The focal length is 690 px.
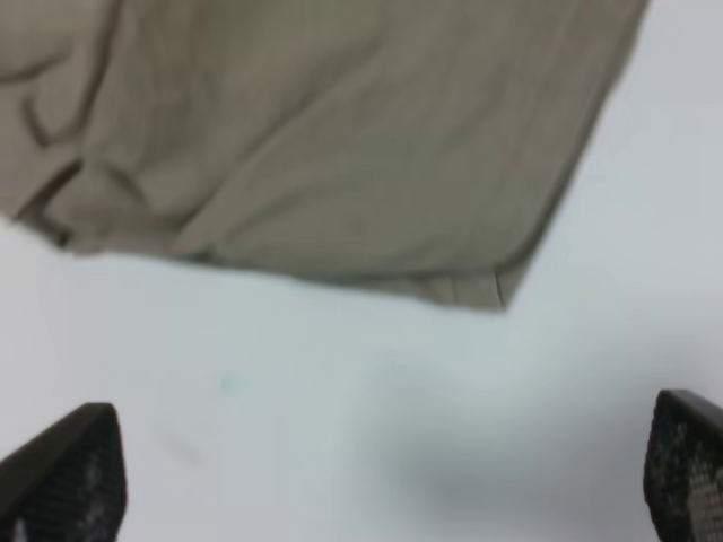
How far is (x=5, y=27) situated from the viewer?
23.5cm

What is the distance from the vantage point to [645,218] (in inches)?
12.37

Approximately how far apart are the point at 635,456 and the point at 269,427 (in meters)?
0.184

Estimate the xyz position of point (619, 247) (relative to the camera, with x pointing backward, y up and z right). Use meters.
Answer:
(-0.317, 0.011, 0.117)

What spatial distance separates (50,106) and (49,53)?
1.8 centimetres

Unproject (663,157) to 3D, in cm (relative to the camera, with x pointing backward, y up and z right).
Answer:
(-30.7, 5.0, 13.2)

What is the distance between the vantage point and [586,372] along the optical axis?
0.334m

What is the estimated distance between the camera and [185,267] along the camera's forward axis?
0.974 ft

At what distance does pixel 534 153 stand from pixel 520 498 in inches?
6.97

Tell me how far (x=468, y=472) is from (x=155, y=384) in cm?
15.6

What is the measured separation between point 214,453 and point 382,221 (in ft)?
0.456

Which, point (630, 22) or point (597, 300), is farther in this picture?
point (597, 300)

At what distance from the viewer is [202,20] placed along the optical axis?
252 millimetres

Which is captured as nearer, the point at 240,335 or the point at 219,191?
the point at 219,191

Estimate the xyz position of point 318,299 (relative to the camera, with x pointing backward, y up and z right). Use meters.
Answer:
(-0.309, -0.013, -0.021)

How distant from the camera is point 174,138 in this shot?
0.261 metres

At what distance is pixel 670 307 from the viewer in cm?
32.9

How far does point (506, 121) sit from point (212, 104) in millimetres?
116

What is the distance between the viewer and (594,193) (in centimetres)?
30.8

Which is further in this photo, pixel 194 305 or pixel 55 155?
pixel 194 305

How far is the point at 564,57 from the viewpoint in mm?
274
